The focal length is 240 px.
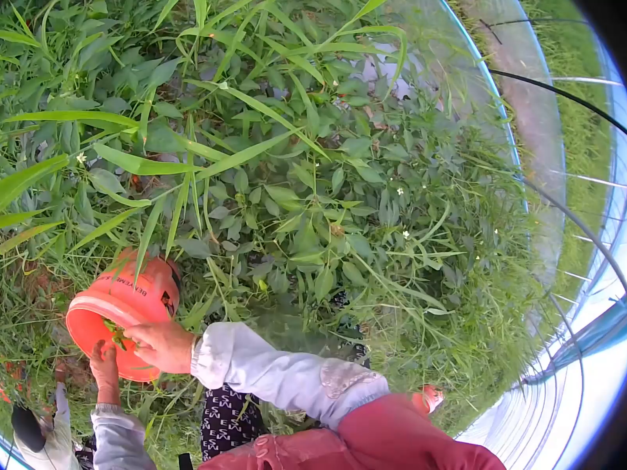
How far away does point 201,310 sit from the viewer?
33.1 centimetres

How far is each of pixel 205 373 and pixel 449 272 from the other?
25.06 inches

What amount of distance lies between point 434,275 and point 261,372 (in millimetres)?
755

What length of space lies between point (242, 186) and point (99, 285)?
0.456 metres

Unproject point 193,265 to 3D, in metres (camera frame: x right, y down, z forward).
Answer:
(-0.369, 0.095, 0.678)

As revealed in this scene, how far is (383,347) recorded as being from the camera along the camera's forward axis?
115.1 cm

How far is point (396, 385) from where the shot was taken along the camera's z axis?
1434 millimetres

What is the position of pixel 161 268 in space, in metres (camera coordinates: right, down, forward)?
(-0.436, 0.099, 0.590)

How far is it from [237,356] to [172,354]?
0.289 ft

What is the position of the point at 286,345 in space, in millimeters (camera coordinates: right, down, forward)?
(-57, 254, 509)

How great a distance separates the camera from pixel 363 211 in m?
0.415

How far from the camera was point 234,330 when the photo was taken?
301 mm

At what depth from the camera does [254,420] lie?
15.37 inches

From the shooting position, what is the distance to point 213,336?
27.4 cm

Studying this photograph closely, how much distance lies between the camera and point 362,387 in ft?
0.814

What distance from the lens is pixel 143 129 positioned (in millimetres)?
209
